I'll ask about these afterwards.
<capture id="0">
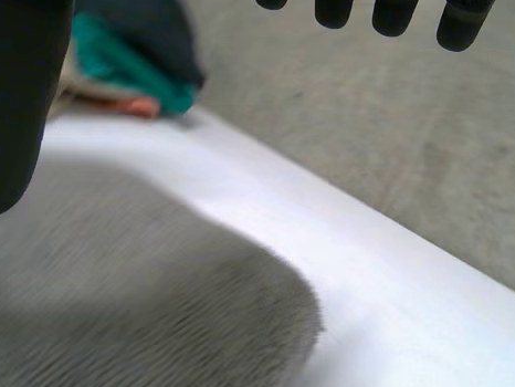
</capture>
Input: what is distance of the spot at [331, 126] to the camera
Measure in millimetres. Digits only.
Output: 684
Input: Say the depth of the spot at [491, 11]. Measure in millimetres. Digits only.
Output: 546
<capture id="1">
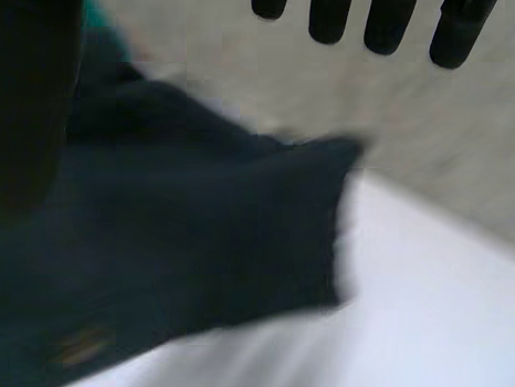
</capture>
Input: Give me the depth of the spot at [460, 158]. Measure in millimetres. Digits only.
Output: 657
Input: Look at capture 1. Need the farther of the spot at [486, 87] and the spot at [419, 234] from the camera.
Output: spot at [486, 87]
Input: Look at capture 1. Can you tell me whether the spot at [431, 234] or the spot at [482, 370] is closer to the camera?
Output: spot at [482, 370]
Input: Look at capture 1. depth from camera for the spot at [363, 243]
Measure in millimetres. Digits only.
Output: 452
